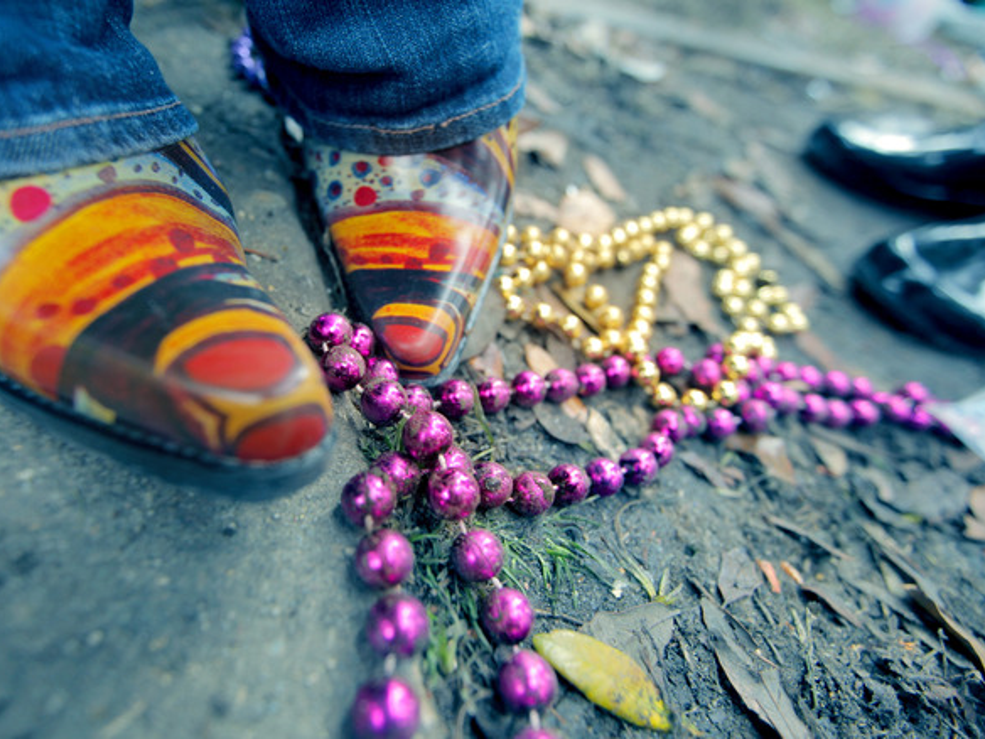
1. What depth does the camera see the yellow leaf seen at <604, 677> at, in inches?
Around 11.3 inches.
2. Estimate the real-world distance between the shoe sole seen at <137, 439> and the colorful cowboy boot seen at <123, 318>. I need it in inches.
Around 1.6 inches.
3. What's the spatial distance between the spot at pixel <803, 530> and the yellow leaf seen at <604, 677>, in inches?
Around 6.7 inches.
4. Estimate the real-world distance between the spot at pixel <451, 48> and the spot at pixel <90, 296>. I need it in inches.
Around 7.7 inches.
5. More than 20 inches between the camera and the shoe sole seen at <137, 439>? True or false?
False.
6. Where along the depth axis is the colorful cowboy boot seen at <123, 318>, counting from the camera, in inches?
Around 9.9 inches.
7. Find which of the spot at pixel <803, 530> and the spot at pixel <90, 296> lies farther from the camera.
The spot at pixel <803, 530>.
